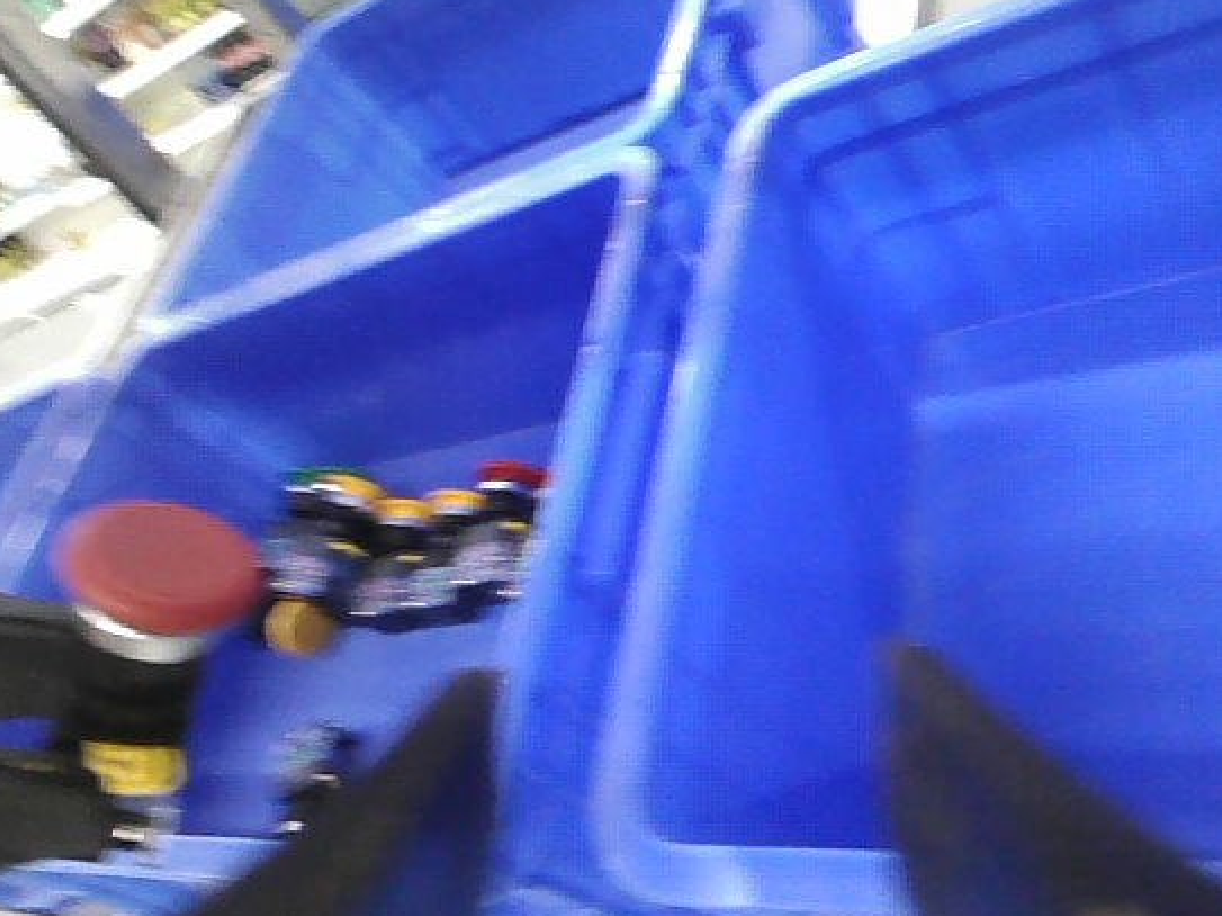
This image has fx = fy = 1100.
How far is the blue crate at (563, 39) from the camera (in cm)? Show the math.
Actual size ≈ 42.7 cm
Edges: (249, 136), (848, 1)
Size in pixels = √((848 − 249)² + (136 − 1)²) = 614 px
Distance from the camera = focal length × actual size / size in pixels = 1100 × 42.7 / 614 = 76.5 cm
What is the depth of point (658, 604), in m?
0.321
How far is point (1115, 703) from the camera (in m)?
0.394
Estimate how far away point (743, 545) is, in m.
0.360
